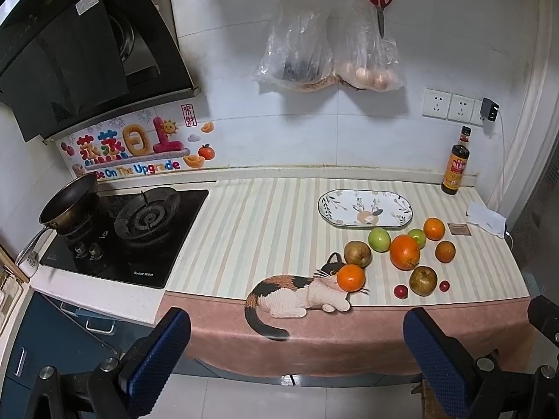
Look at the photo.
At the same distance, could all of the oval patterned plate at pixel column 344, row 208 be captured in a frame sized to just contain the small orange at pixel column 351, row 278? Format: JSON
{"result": "no"}
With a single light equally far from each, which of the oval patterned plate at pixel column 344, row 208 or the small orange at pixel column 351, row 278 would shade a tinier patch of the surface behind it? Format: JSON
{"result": "the small orange"}
